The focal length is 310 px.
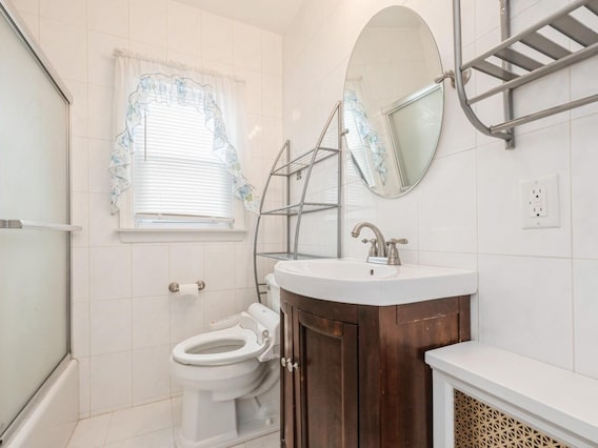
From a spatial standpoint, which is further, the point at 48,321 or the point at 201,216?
the point at 201,216

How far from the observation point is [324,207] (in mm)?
1670

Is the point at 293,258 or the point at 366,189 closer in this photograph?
the point at 366,189

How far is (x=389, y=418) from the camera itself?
77cm

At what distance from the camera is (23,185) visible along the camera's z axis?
4.06ft

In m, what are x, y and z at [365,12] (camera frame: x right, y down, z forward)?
(0.31, -0.98, 1.42)

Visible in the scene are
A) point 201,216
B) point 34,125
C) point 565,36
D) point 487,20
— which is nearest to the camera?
point 565,36

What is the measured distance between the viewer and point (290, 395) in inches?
42.1

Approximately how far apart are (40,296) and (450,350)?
167cm

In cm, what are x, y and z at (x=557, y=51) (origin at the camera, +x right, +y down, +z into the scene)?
(57, -39, 69)

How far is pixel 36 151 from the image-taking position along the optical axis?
1.35 m

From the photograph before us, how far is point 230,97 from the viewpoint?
6.75 feet

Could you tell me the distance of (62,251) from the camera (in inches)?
64.3

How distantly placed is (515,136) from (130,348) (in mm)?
2116

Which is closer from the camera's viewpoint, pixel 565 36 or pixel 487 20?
pixel 565 36

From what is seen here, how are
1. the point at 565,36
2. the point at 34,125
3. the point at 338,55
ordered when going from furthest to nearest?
1. the point at 338,55
2. the point at 34,125
3. the point at 565,36

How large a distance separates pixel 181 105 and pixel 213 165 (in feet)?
1.36

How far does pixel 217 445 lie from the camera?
1.45m

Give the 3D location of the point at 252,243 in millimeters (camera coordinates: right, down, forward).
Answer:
(-332, 137, 2150)

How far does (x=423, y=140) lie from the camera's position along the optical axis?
110cm

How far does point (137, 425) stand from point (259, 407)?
2.16ft

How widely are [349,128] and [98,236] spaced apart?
153 cm

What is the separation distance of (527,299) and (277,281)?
2.38ft
